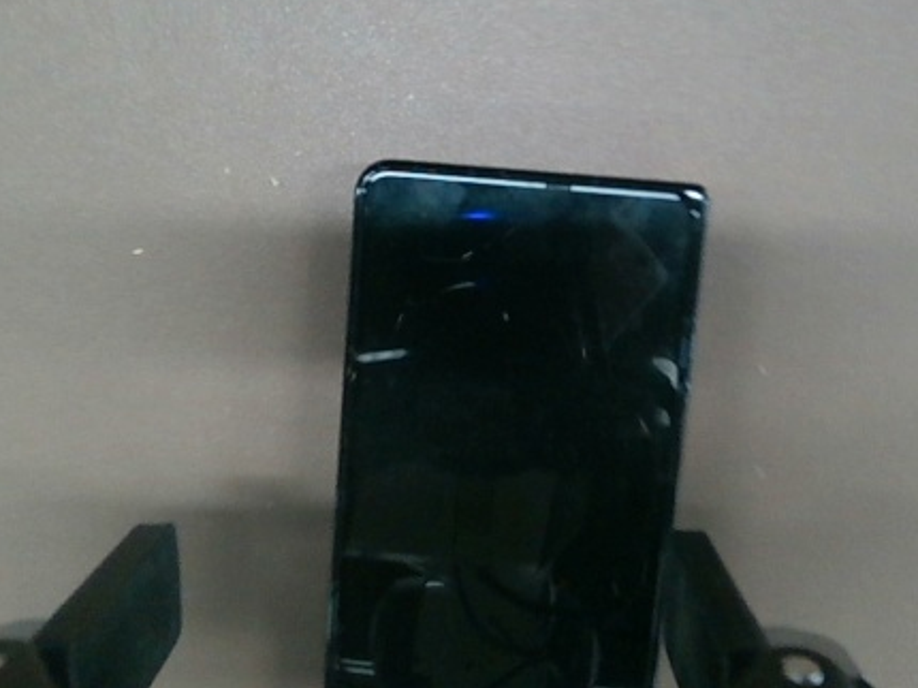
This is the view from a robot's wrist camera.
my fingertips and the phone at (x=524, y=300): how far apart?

5.4 cm

